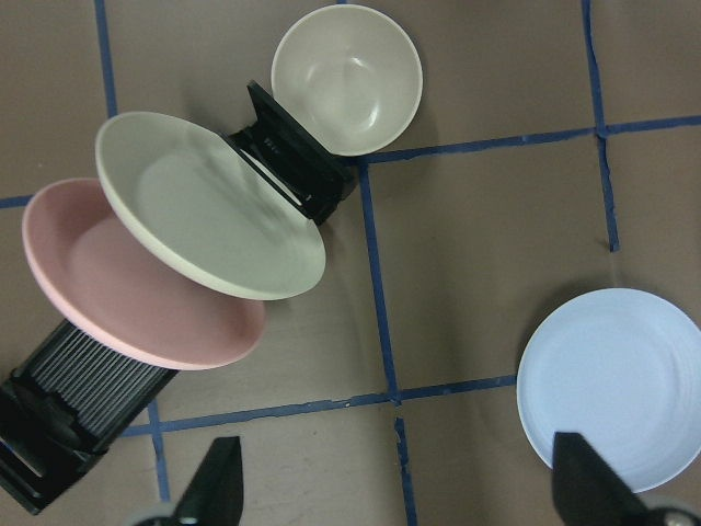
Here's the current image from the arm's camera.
what depth is pixel (x=188, y=326) at
40 cm.
Compute the depth of pixel (x=437, y=402) in camera coordinates.
52 cm.
Kindly provide the distance between pixel (x=188, y=326) and pixel (x=537, y=143).
38 cm.
Estimate how far from the lens pixel (x=524, y=343) is.
52 cm.
Could you work out the distance between pixel (x=437, y=402) and pixel (x=524, y=343)?
11 cm.
What distance is pixel (x=537, y=143) from the camera at?
52 cm.
